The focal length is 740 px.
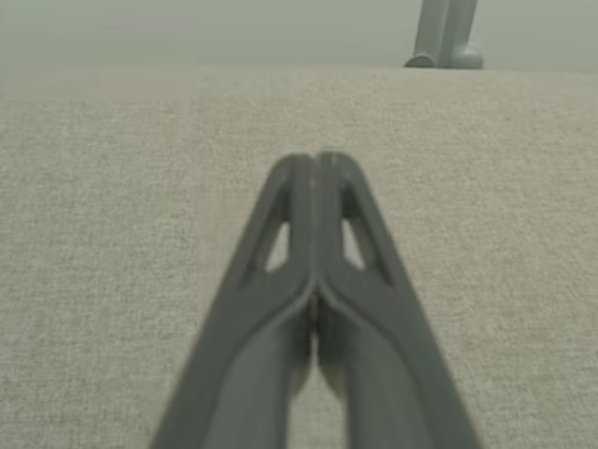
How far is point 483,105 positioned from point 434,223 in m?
0.139

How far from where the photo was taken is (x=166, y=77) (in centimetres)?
45.1

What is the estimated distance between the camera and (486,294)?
0.314 meters

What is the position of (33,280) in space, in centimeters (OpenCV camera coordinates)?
(-10.9, 2.3, 30.5)

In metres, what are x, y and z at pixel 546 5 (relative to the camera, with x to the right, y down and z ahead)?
(0.281, -0.248, 0.800)

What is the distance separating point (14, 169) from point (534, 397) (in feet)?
0.852

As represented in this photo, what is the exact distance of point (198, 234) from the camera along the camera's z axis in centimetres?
33.2

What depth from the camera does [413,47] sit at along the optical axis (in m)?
0.806

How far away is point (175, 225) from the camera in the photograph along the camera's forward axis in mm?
336

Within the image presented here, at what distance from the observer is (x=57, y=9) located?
2.423 feet

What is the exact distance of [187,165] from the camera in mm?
372

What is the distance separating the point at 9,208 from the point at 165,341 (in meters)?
0.112

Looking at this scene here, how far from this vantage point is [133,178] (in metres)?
0.362

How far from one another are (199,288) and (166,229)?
40 mm

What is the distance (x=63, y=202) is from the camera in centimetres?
34.3

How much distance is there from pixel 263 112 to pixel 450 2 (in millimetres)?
445

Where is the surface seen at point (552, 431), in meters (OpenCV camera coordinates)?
(0.090, 0.073, 0.268)

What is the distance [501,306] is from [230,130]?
0.574 feet
